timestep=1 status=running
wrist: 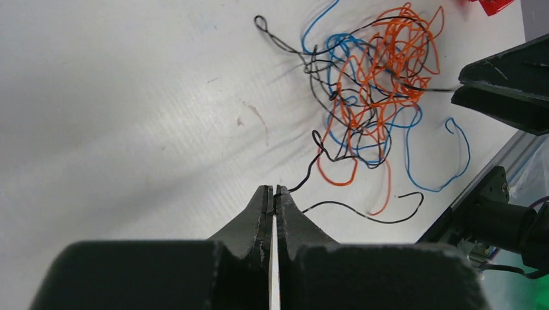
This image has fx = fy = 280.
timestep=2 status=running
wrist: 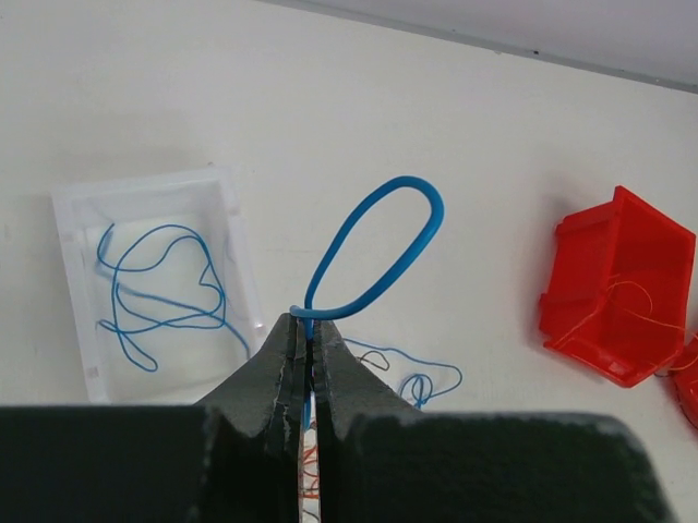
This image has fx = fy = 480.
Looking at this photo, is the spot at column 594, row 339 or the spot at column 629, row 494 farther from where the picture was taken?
The spot at column 594, row 339 is farther.

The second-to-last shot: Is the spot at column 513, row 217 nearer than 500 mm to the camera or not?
Yes

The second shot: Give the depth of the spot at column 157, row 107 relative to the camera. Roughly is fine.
It's roughly 411 mm from the lens.

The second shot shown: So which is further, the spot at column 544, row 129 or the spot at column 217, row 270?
I think the spot at column 544, row 129.

